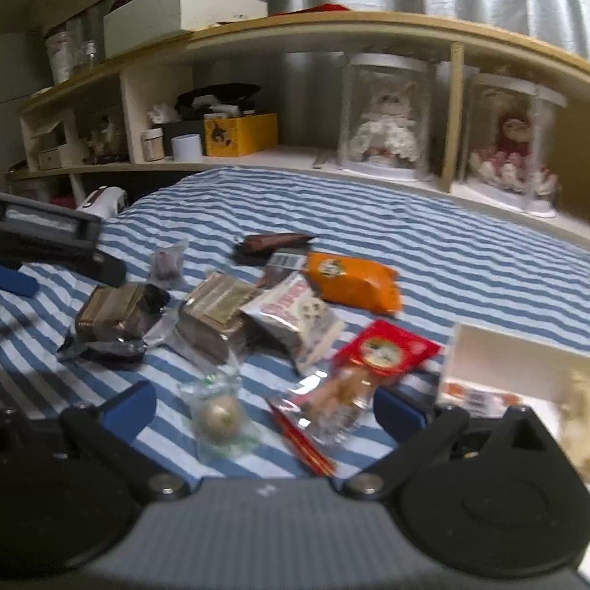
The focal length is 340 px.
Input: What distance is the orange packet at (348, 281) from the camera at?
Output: 0.279 m
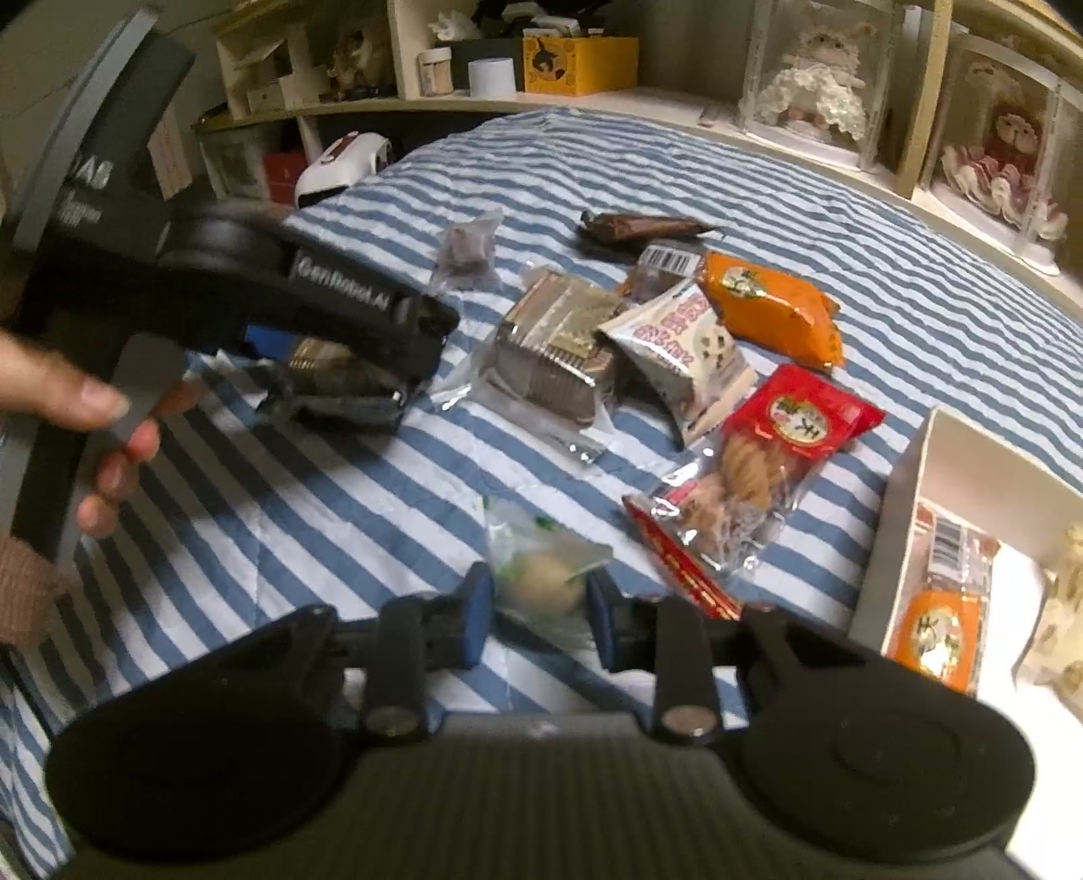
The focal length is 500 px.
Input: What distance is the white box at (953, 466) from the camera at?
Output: 0.175 m
